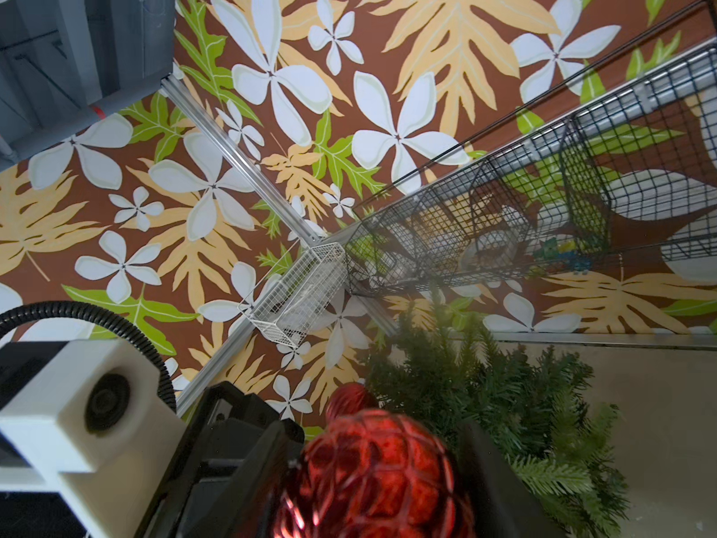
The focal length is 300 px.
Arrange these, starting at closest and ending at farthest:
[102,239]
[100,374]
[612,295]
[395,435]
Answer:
1. [395,435]
2. [100,374]
3. [612,295]
4. [102,239]

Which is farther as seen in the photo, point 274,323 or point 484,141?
point 274,323

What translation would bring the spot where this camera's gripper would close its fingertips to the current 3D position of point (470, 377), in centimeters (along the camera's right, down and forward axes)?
(10.7, 5.0, 20.0)

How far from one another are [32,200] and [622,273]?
3.573 ft

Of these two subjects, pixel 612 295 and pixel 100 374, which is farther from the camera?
pixel 612 295

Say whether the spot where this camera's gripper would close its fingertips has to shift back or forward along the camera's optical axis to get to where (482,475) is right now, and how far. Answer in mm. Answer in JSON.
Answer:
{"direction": "back", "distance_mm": 23}

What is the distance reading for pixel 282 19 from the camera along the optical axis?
48.7 cm

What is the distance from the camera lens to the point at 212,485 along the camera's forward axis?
0.14m

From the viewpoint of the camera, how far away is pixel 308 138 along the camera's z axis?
65.2 cm

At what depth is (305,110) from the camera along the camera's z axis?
59.7cm

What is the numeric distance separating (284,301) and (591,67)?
764 millimetres

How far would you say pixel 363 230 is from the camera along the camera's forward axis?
0.72m

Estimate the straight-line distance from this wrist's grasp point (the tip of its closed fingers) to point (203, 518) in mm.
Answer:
49

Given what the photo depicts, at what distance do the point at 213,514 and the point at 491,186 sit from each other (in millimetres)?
522

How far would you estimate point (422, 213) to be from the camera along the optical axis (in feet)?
1.99

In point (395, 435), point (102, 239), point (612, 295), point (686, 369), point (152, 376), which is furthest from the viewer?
point (102, 239)

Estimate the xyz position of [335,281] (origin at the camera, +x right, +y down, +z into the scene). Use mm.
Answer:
(-57, 29, 792)

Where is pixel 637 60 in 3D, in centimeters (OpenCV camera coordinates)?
(28.8, -20.1, 29.9)

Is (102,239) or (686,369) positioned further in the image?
(102,239)

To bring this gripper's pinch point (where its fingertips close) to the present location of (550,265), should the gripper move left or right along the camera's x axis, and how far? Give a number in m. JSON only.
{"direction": "right", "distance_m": 0.239}

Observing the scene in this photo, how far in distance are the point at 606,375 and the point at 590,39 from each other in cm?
47.5

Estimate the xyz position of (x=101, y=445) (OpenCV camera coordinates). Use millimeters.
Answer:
(-83, 53, 101)

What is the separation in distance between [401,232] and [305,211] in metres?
0.32

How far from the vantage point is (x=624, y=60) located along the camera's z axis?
12.00 inches

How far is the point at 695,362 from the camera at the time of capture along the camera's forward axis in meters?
0.43

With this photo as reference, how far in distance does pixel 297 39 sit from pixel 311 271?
0.55 m

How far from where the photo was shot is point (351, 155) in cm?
61.7
